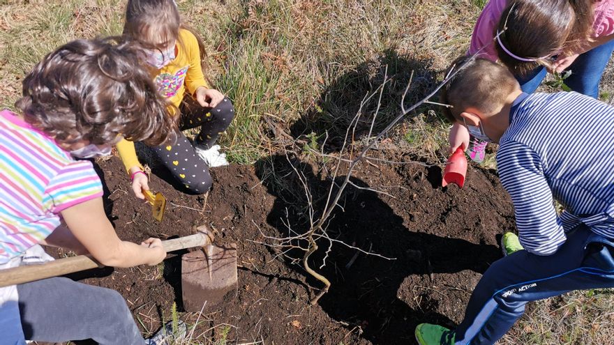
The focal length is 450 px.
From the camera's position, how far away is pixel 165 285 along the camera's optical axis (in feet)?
7.91

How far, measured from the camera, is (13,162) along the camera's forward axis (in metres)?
1.31

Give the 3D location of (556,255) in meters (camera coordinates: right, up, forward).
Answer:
(0.94, -0.31, 1.71)

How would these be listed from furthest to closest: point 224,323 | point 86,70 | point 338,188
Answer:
point 338,188 > point 224,323 > point 86,70

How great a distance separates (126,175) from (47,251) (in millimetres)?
607

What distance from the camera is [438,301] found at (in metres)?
2.30

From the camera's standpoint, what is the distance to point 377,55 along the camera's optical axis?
3344 mm

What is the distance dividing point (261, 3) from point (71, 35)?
4.86 ft

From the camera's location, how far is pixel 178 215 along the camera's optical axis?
2.67 meters

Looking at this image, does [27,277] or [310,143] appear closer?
[27,277]

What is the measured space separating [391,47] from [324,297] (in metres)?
1.95

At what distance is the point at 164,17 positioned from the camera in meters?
2.16

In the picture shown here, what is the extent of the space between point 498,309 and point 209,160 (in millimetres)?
1879

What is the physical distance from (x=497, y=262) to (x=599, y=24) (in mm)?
1383

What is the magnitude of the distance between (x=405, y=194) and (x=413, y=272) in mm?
521

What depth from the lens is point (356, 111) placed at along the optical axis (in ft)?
10.6

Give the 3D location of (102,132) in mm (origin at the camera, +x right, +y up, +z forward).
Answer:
(-622, 121, 1385)

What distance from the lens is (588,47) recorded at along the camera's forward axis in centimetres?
242

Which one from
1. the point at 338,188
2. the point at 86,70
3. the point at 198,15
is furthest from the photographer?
the point at 198,15

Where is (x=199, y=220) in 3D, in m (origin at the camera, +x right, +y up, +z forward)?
(-0.63, -0.28, 2.65)

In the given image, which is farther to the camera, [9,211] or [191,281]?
[191,281]

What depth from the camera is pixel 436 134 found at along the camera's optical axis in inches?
121

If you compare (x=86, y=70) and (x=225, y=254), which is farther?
(x=225, y=254)
